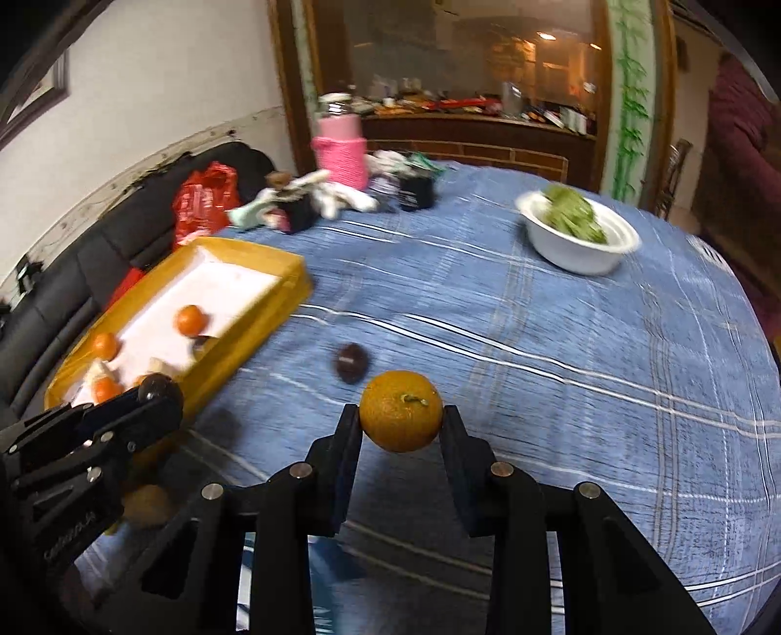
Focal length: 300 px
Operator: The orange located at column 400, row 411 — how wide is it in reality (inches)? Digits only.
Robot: 1.2
